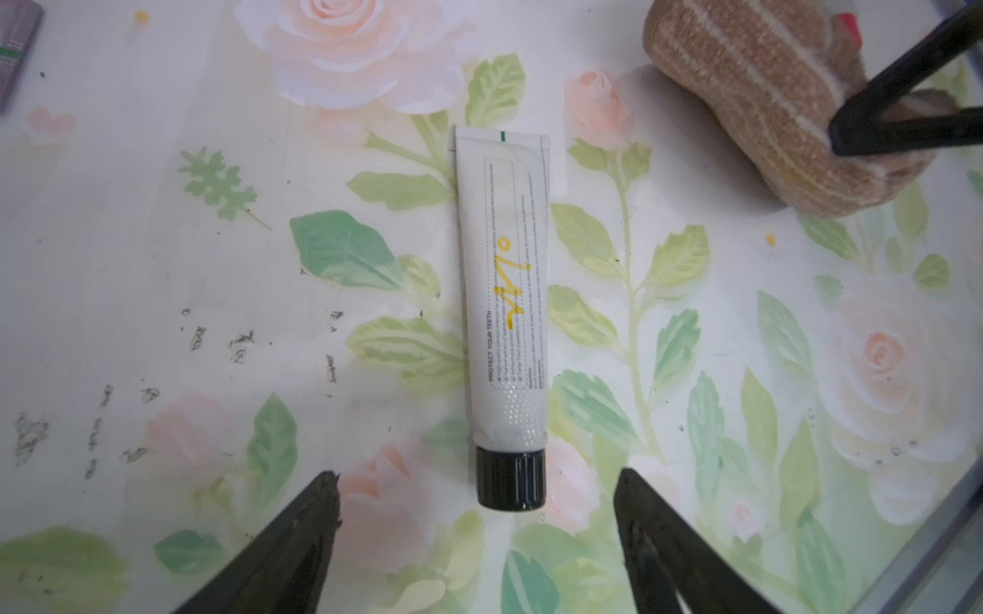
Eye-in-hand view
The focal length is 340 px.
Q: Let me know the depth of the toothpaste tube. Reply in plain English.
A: The z-distance from the camera to the toothpaste tube is 16.1 cm.
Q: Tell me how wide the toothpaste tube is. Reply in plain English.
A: The toothpaste tube is roughly 3.5 cm across.
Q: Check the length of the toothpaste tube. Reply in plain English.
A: The length of the toothpaste tube is about 15.8 cm.
